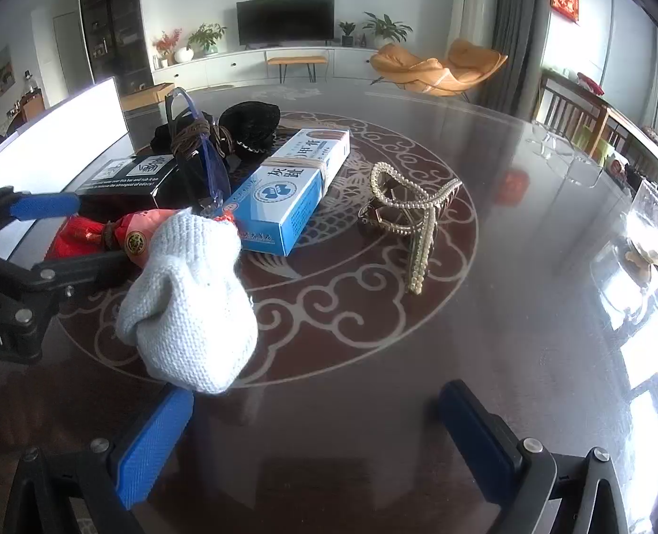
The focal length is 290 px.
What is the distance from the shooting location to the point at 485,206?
0.755 ft

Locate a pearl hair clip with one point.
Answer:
(409,210)

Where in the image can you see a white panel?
(68, 120)

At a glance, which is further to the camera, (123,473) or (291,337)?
(291,337)

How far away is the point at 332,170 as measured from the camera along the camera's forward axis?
0.222 meters

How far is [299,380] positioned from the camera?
0.126 meters

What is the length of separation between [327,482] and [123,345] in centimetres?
12.9

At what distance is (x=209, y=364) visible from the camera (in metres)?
0.089

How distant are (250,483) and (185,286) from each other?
3.30 inches

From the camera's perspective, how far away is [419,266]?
0.495ft

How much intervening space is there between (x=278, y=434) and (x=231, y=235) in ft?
0.306

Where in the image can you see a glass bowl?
(655,229)

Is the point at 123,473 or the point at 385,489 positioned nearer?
the point at 123,473

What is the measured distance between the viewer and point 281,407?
0.117 meters

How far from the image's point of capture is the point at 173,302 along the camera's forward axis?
0.084 metres

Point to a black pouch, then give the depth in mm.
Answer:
[253,120], 226 mm

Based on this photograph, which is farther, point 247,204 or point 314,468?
point 247,204

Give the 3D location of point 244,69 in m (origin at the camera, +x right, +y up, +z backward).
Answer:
(-0.793, 1.998, -2.340)

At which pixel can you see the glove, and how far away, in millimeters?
(191, 305), 88 millimeters

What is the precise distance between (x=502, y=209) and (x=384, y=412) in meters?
0.212

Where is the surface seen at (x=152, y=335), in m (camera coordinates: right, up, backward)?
(-0.059, -0.022, -0.083)

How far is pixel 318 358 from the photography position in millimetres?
134
